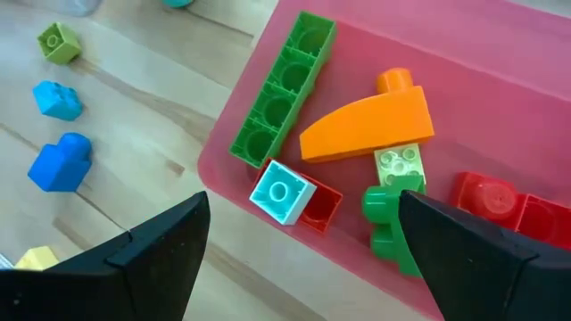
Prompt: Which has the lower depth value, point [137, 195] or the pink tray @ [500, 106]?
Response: the pink tray @ [500, 106]

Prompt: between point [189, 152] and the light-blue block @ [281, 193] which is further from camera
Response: point [189, 152]

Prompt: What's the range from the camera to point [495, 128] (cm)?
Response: 22.2cm

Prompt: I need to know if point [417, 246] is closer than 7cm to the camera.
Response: nope

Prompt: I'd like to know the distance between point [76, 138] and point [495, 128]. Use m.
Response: 0.381m

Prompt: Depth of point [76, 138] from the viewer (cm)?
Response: 29.1cm

